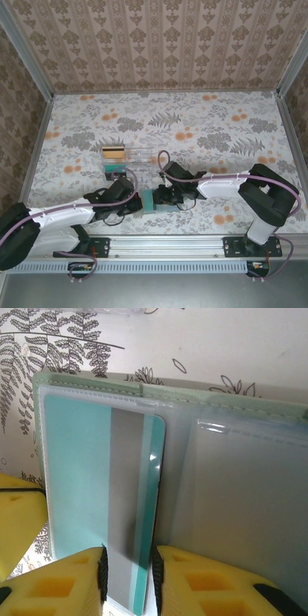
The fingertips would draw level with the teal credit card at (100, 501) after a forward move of 0.5 in.
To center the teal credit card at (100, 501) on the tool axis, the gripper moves 0.5 in to the left and 0.6 in up.
